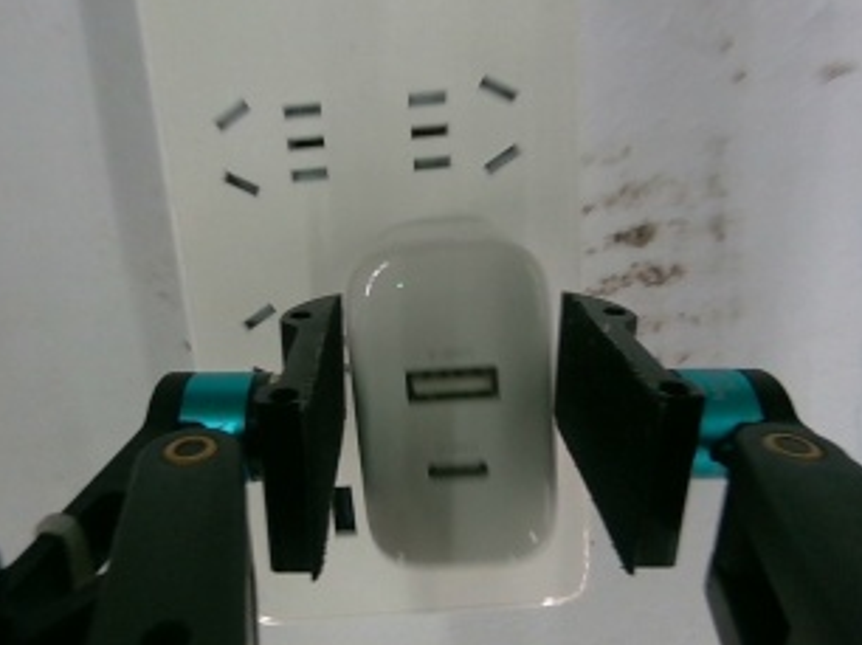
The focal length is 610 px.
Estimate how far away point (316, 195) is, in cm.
12.5
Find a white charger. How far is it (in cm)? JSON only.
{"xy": [435, 497], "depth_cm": 12.1}
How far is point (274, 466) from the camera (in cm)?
7.3
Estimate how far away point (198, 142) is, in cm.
12.2
